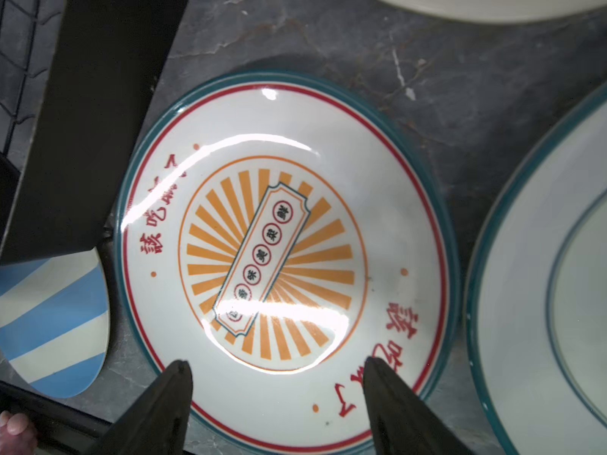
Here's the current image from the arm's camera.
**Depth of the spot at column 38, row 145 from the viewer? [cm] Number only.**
10.3

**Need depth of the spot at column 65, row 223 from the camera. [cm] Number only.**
13.8

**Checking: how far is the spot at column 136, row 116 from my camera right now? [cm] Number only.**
14.0

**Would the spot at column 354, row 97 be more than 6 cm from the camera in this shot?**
yes

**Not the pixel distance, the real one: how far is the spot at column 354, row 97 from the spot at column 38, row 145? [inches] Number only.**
5.7

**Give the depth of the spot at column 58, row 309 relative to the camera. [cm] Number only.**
22.1

